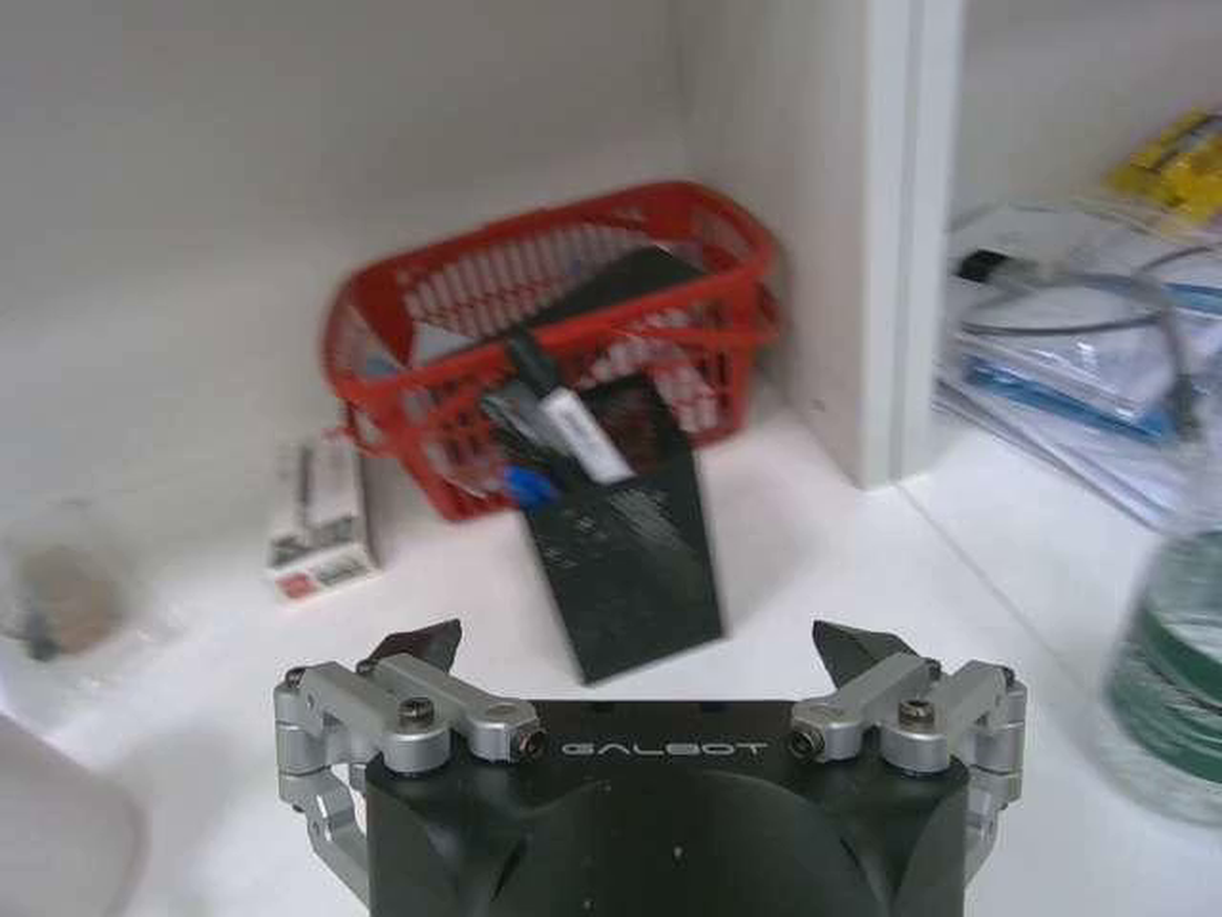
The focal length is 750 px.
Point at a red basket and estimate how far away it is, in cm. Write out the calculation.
Position in the image: (694, 335)
Endpoints: (348, 412), (759, 282)
Span in pixels = √((759 - 348)² + (412 - 282)²) = 431 px
Real span ≈ 22.3 cm
Distance from the camera = focal length · real span / span in pixels = 750 · 22.3 / 431 = 38.8 cm
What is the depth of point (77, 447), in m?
0.532
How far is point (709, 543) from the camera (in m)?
0.309
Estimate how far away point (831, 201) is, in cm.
33.5
